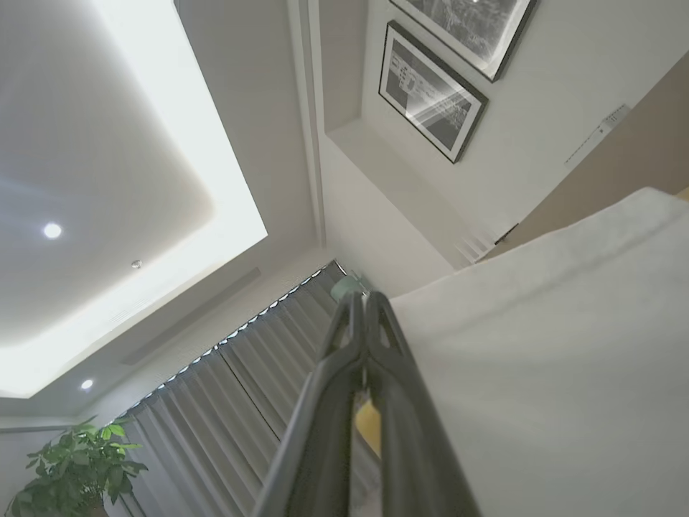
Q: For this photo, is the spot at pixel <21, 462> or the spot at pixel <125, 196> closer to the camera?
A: the spot at pixel <125, 196>
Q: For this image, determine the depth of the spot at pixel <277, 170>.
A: 2.68 meters
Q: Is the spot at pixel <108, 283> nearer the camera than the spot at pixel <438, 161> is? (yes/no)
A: no
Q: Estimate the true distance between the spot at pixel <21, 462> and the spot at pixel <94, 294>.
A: 1.37 meters
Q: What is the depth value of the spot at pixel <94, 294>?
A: 2.53 meters
